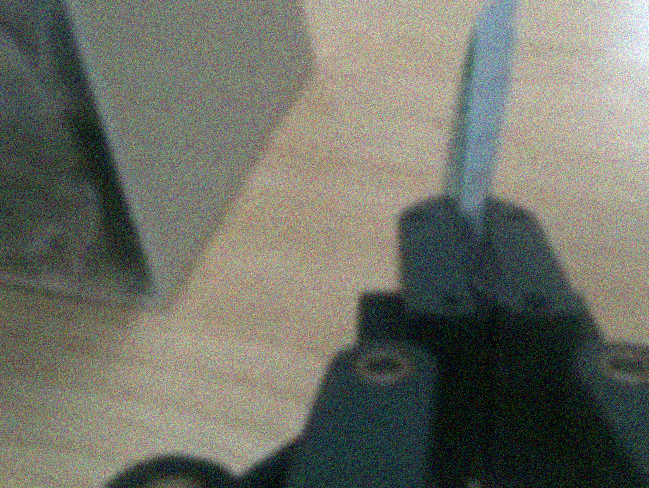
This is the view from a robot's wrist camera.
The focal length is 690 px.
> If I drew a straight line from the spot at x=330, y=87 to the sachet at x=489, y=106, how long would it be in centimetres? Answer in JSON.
{"answer_cm": 16.4}
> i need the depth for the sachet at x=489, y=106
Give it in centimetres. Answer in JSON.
{"answer_cm": 11.4}
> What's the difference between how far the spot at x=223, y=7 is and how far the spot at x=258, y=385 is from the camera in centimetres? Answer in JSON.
{"answer_cm": 2.9}
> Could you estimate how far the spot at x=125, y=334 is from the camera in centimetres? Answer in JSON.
{"answer_cm": 21.2}
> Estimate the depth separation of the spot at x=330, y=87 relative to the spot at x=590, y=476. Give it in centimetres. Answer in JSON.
{"answer_cm": 20.5}
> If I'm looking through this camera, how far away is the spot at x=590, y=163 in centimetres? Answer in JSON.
{"answer_cm": 21.8}
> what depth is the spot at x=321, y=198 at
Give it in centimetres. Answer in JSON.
{"answer_cm": 23.2}
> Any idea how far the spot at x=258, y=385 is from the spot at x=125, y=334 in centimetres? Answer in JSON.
{"answer_cm": 4.7}
